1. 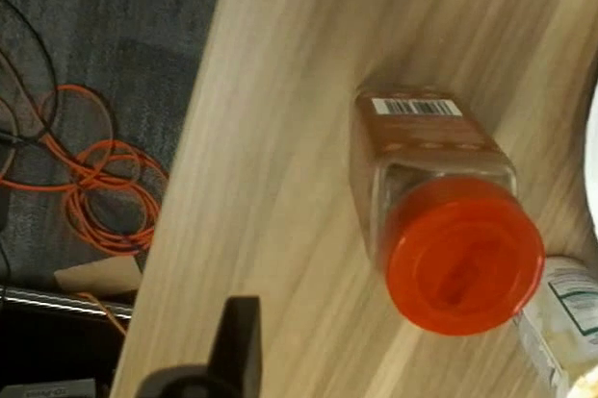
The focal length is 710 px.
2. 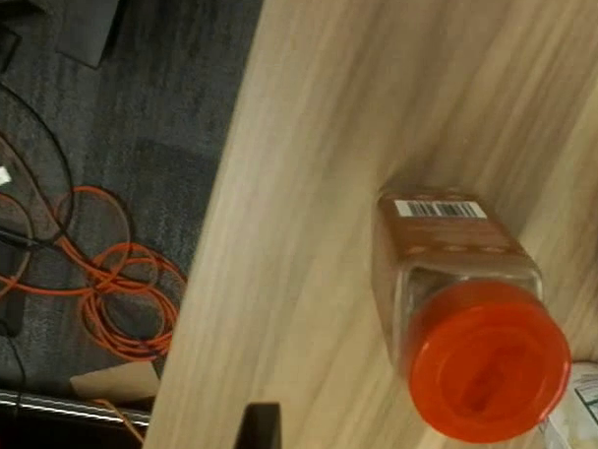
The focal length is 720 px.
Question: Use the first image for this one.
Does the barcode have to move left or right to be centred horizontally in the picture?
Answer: Left

